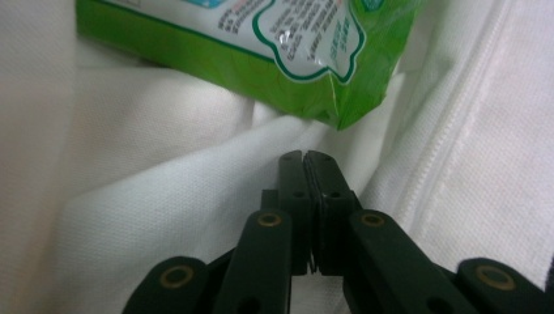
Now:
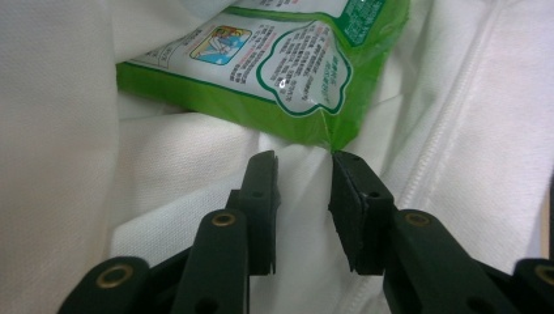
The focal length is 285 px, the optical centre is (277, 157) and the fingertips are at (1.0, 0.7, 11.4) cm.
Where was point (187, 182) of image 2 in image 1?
[163, 151]
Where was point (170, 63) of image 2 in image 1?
[143, 0]
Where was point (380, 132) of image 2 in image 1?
[385, 109]
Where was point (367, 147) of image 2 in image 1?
[374, 126]
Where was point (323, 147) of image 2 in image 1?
[326, 122]
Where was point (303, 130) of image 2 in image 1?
[304, 99]
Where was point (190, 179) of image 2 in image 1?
[166, 148]
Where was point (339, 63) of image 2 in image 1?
[350, 27]
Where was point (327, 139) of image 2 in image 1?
[334, 112]
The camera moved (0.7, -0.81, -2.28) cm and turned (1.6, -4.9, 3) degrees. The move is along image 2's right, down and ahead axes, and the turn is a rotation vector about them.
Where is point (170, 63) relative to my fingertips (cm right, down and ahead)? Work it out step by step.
Same point in image 1: (143, 0)
Lens distortion: small
With the camera's turn undone = (143, 0) rotated by (-1.6, 4.9, -3) degrees = (166, 22)
Parallax in y = 22 - 63 = -41 px
Pixels from centre = 22 - 157 = -135 px
Depth = (focal length * move down - pixels from centre * move ahead) / parallax = (285 * (-0.81) - (-135) * (-2.28)) / (-41) = (-230.85 - 307.8) / (-41) = -538.65 / (-41) = 13.1 cm
Right of the camera = (x - centre x) * depth / focal length = (170 - 277) * 13.1 / 285 = -4.9 cm
Down from the camera = (y - centre y) * depth / focal length = (63 - 157) * 13.1 / 285 = -4.3 cm
From the fingertips = (right, down, depth) - fingertips = (-4.9, -4.3, 13.1) - (1.0, 0.7, 11.4) = (-5.9, -5.0, 1.7) cm
Between the fingers? no
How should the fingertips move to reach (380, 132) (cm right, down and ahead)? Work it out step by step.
Same point in image 1: (385, 109)
Lens distortion: small
With the camera's turn undone = (385, 109) rotated by (-1.6, 4.9, -3) degrees = (411, 109)
Parallax in x = 411 - 380 = 31 px
Pixels from centre = 411 - 277 = 134 px
Depth = (focal length * move right - pixels from centre * move ahead) / parallax = (285 * 0.7 - 134 * (-2.28)) / 31 = (199.5 - (-305.52)) / 31 = 505.02 / 31 = 16.3 cm
Right of the camera = (x - centre x) * depth / focal length = (380 - 277) * 16.3 / 285 = 5.9 cm
Down from the camera = (y - centre y) * depth / focal length = (132 - 157) * 16.3 / 285 = -1.4 cm
From the fingertips = (right, down, depth) - fingertips = (5.9, -1.4, 16.3) - (1.0, 0.7, 11.4) = (4.9, -2.1, 4.9) cm
Between the fingers? no
